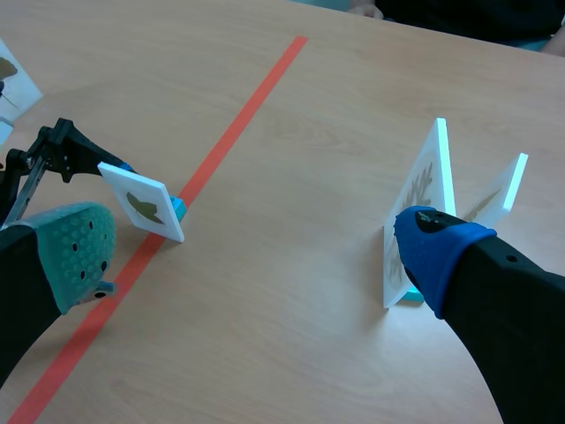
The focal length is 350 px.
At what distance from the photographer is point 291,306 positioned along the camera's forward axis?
0.324 meters

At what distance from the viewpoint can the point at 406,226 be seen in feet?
0.353

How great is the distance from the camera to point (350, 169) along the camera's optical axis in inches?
16.03

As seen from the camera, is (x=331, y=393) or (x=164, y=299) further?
(x=164, y=299)

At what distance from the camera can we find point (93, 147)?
0.307 m

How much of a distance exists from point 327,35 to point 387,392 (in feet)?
1.655

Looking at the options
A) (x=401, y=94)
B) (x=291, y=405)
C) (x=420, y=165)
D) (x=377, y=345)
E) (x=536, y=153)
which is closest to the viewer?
(x=420, y=165)

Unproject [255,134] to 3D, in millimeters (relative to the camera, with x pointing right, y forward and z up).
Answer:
(-41, 440, 96)

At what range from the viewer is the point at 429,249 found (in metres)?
0.096

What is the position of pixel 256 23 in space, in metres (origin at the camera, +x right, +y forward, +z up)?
(-0.053, 0.570, 0.311)

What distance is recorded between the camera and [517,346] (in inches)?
2.70

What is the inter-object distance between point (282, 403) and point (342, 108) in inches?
13.93

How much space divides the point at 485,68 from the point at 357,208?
317 mm

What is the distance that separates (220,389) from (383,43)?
0.521m

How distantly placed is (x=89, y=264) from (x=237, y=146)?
34.4 centimetres

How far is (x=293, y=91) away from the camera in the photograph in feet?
1.578

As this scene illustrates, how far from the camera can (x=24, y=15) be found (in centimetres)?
60.6

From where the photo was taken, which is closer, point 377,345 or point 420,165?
point 420,165

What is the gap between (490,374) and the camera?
0.253 feet

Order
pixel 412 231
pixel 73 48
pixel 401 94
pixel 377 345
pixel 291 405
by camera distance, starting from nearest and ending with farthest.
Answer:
pixel 412 231
pixel 291 405
pixel 377 345
pixel 401 94
pixel 73 48

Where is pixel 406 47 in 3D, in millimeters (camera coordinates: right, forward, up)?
(182, 527, 251)

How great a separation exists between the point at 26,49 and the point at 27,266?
656 mm

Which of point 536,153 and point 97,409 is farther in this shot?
point 536,153
